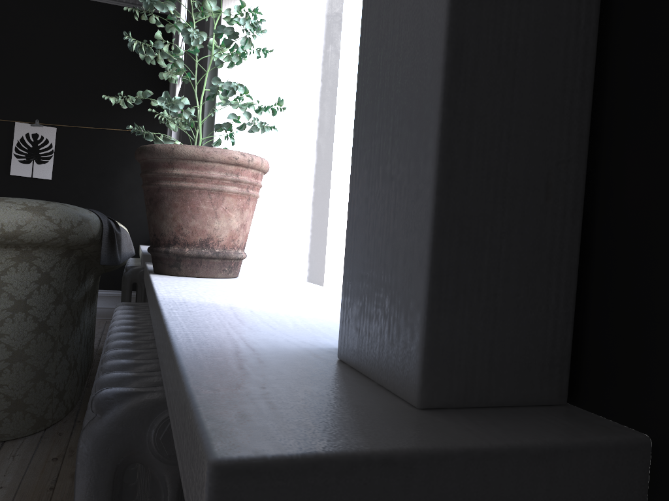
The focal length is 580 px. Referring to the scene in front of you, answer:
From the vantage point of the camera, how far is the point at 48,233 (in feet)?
8.45

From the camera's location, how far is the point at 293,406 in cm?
41

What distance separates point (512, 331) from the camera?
1.44 ft

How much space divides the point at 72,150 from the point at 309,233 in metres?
5.21

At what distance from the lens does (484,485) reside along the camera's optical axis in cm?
35

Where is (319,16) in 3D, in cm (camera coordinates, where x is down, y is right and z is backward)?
(-90, -6, -211)

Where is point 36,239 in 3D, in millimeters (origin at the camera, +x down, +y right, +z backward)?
(-102, -1317, -2563)

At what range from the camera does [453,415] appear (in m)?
0.41

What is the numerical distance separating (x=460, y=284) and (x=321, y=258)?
5.73 feet

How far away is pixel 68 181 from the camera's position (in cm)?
639

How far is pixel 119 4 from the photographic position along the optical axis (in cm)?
644

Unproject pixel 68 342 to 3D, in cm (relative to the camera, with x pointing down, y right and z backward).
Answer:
(42, -140, -306)

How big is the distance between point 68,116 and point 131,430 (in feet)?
21.2

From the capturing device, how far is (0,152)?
20.2ft

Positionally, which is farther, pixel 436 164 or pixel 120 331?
pixel 120 331

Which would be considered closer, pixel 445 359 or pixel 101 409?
pixel 445 359

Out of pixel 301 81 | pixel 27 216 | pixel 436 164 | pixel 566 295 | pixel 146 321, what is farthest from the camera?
pixel 27 216

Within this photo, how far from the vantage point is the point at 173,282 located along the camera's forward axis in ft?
4.48

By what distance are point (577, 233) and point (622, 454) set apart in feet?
0.55

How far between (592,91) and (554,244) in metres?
0.12

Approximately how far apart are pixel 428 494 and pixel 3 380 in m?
2.85

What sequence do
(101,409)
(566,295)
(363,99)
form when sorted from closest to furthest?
(566,295), (363,99), (101,409)

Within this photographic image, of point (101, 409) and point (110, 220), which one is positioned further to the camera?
point (110, 220)
